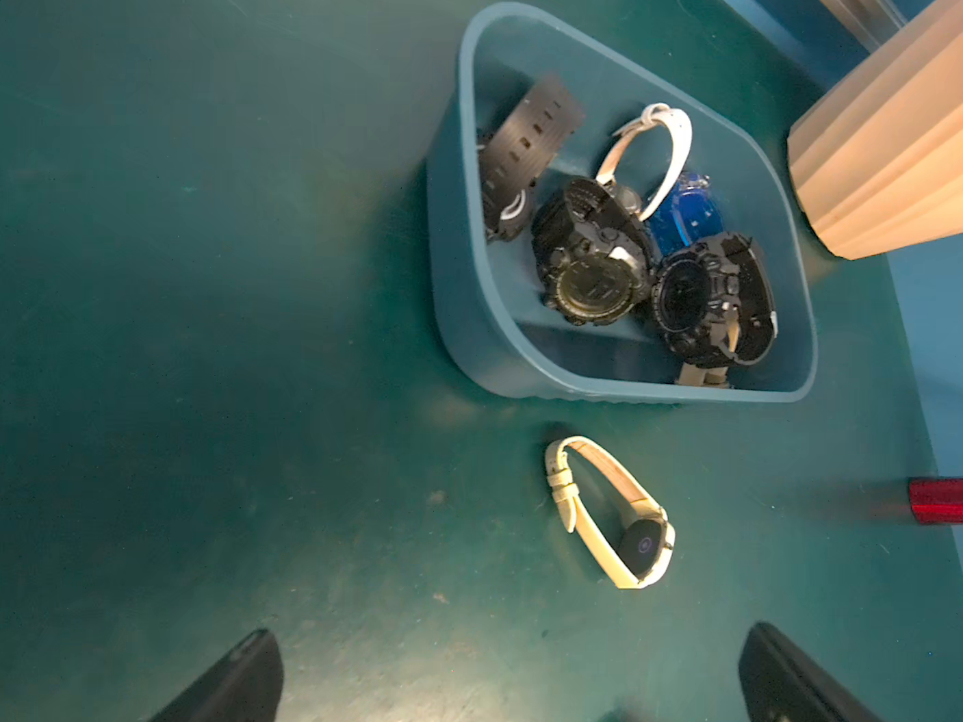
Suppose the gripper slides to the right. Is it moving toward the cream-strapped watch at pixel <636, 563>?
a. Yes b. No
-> a
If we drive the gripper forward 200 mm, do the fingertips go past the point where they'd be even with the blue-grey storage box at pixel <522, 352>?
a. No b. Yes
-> b
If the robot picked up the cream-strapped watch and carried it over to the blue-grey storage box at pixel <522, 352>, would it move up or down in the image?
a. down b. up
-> b
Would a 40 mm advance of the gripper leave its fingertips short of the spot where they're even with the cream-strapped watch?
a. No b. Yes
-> b
